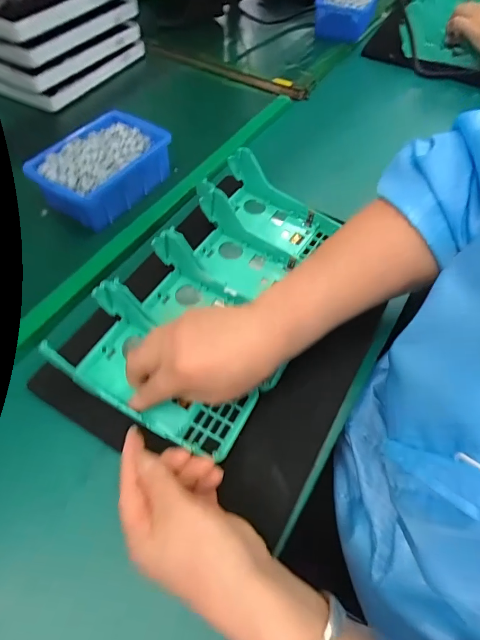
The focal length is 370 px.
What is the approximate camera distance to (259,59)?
2.211 feet

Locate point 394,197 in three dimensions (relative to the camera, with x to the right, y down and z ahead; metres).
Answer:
(0.117, -0.093, 0.282)

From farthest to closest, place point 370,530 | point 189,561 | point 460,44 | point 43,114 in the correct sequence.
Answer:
point 460,44, point 43,114, point 370,530, point 189,561

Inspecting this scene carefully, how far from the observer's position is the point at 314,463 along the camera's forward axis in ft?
1.03

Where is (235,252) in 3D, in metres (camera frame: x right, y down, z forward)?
(-0.005, -0.077, 0.422)

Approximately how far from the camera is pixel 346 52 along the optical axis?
26.53 inches

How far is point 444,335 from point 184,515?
198mm

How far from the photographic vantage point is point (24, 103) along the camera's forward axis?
56.3cm

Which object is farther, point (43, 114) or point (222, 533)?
point (43, 114)

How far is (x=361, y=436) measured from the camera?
1.145ft

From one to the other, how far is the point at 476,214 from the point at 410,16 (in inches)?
26.35

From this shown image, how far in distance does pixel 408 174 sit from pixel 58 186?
333 mm

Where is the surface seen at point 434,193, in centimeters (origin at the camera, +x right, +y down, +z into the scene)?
(13.8, -9.0, 26.5)

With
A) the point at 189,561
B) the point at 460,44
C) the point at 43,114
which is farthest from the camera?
the point at 460,44

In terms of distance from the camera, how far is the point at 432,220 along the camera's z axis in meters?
0.26

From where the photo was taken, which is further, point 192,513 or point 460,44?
point 460,44

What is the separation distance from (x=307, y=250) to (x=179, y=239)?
15.3 cm

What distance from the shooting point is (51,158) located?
0.41m

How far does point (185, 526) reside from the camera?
0.22 meters

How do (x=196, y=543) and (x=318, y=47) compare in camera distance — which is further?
(x=318, y=47)

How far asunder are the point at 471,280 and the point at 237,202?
0.30 m

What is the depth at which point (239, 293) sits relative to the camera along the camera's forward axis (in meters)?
0.38

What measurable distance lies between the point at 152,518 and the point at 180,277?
0.770 feet
